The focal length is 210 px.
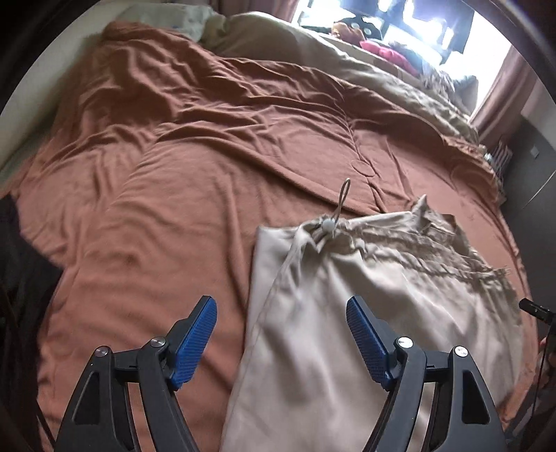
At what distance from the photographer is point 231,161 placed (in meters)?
0.299

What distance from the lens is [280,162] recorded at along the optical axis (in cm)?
32.3

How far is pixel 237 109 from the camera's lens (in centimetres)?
38.6

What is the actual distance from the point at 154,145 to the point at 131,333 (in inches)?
11.45

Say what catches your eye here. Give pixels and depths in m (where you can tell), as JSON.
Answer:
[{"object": "tan duvet", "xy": [316, 55]}, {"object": "rust-brown blanket", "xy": [156, 194], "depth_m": 0.237}]

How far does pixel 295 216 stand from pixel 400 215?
0.175 metres

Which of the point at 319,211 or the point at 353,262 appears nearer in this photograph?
the point at 353,262

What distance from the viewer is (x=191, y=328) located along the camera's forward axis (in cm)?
8.2

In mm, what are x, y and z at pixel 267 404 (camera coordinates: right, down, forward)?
(-10, 136, 138)

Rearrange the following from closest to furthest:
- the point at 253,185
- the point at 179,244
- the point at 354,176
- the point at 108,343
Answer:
the point at 108,343
the point at 179,244
the point at 253,185
the point at 354,176

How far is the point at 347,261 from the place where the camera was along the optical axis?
0.730ft

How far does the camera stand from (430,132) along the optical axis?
1.640 ft

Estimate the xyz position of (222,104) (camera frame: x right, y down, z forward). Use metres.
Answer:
(-0.123, -0.297, 0.386)

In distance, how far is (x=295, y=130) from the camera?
39.1 centimetres

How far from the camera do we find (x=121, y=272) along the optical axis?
6.93 inches

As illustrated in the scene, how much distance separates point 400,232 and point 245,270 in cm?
22.1

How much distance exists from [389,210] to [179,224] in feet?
1.061

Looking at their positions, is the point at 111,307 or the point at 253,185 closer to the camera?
the point at 111,307
